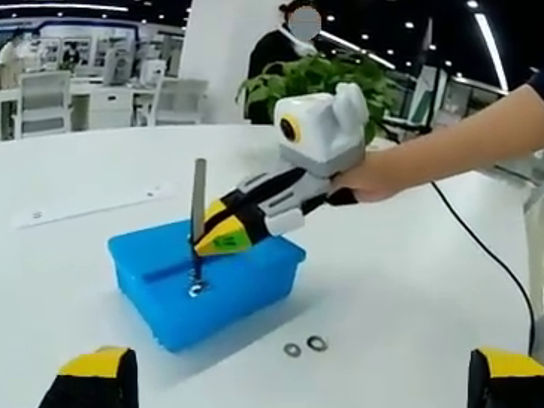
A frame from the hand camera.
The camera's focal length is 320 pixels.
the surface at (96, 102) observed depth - 2226 millimetres.
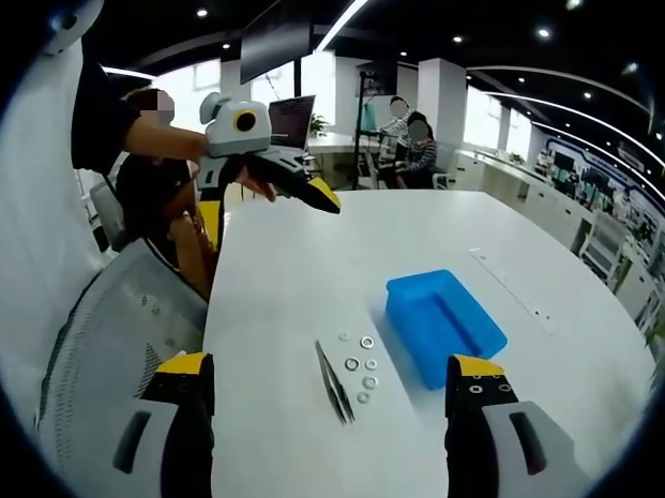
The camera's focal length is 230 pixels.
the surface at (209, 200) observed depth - 205 millimetres.
